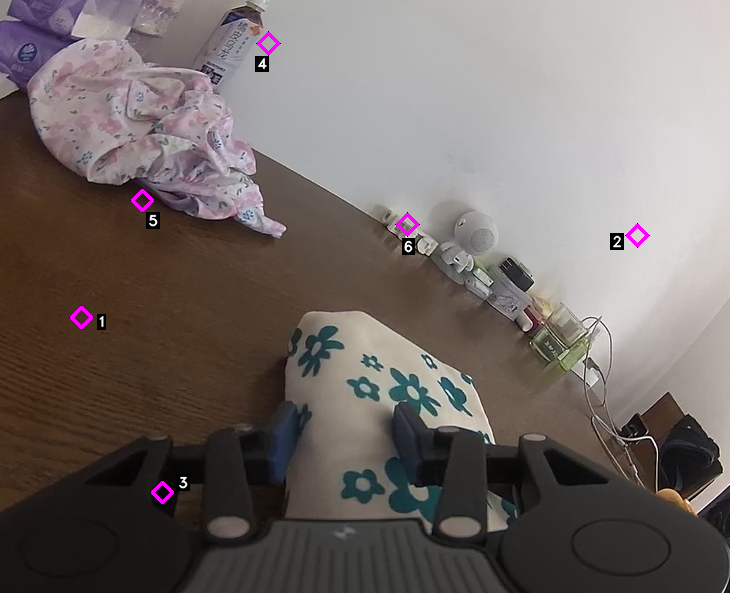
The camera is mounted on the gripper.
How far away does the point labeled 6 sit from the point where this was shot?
68.7 centimetres.
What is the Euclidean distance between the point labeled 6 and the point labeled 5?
49.0 centimetres.
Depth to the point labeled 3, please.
6.9 centimetres.
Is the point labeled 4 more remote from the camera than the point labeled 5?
Yes.
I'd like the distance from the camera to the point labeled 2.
85.7 centimetres.
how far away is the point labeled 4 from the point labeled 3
61.6 centimetres.
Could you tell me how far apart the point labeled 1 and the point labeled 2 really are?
112.7 centimetres.
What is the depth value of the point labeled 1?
15.5 centimetres.
